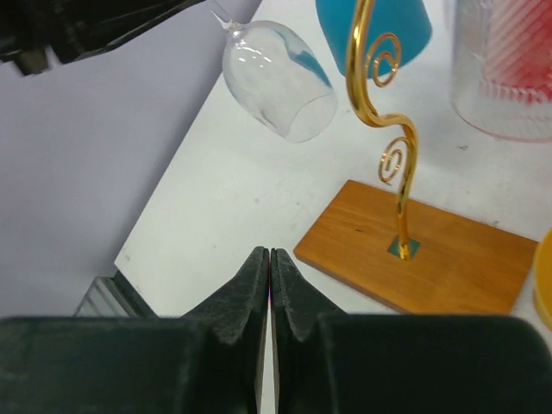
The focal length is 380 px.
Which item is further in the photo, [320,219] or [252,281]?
[320,219]

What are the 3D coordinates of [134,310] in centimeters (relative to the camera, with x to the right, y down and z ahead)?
(-24.5, 17.8, 64.4)

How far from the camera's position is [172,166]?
68.4 centimetres

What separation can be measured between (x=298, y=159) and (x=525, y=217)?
0.285 m

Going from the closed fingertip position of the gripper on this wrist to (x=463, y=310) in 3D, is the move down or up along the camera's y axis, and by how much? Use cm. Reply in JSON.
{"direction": "down", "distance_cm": 8.0}

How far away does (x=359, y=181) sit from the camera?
477 mm

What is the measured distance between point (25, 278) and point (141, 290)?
18.7 centimetres

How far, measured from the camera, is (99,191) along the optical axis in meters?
0.639

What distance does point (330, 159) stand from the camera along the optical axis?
50.8 cm

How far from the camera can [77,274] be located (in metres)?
0.676

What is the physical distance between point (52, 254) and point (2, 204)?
12.0cm

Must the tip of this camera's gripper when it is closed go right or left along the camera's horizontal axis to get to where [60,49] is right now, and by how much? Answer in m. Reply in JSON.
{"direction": "left", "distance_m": 0.079}

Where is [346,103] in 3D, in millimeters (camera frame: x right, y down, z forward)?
(98, -143, 521)

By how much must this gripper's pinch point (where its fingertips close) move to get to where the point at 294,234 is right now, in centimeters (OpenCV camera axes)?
(2.8, 1.9, 35.8)

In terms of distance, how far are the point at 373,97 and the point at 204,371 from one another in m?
0.510

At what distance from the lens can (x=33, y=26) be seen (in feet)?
0.431

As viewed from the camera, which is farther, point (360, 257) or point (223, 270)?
point (223, 270)

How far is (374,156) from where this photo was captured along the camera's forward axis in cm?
47.5

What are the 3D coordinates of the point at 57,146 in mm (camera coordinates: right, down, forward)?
(-329, -92, 560)

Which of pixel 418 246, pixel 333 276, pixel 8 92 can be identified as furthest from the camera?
pixel 8 92

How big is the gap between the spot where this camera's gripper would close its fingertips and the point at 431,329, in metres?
0.118

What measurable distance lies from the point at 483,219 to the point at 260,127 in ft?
1.142

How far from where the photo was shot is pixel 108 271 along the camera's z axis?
0.719m

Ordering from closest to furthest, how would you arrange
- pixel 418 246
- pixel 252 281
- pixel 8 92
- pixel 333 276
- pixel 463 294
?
pixel 252 281 < pixel 463 294 < pixel 418 246 < pixel 333 276 < pixel 8 92

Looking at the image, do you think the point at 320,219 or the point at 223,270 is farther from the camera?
the point at 223,270

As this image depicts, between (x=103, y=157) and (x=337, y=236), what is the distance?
1.358 feet

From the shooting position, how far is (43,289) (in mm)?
641
